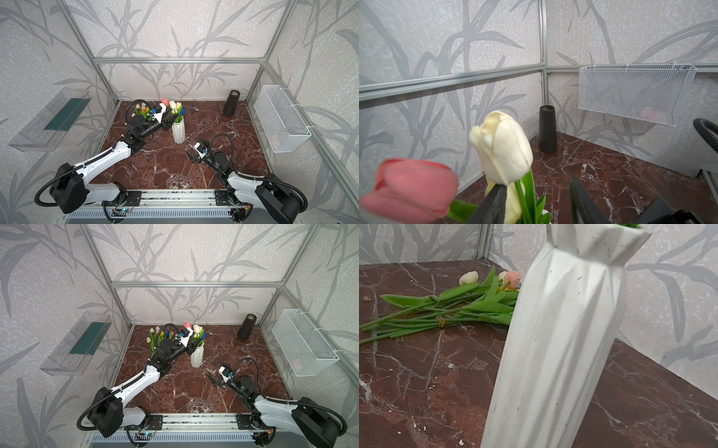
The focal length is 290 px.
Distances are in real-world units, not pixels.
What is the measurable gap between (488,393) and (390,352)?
150mm

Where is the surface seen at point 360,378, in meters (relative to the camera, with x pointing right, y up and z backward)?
(-0.219, -0.048, -0.342)

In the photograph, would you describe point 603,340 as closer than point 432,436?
Yes

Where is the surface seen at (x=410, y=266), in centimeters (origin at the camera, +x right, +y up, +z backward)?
(-30.5, 15.4, -65.7)

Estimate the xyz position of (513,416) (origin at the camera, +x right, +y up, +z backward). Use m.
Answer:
(-0.021, -0.059, -0.238)

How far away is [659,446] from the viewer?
0.404m

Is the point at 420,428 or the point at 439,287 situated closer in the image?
the point at 420,428

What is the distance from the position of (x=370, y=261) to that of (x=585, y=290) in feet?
2.257

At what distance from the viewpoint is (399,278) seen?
58.9 cm

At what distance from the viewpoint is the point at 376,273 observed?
0.581m

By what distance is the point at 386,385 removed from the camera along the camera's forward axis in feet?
1.137

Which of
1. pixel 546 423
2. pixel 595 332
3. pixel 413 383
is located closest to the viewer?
pixel 595 332

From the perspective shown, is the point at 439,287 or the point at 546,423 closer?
the point at 546,423

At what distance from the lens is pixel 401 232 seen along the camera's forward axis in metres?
0.708

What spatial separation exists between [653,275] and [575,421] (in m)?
0.459

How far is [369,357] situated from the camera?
374 millimetres

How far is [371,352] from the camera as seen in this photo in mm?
386

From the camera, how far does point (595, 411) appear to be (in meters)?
0.423

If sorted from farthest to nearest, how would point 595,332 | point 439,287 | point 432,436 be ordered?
point 439,287 > point 432,436 > point 595,332

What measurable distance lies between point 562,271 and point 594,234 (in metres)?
0.029

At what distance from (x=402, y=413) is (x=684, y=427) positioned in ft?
1.257

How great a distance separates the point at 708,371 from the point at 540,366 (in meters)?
0.484

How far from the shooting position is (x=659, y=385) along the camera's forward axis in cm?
52.8
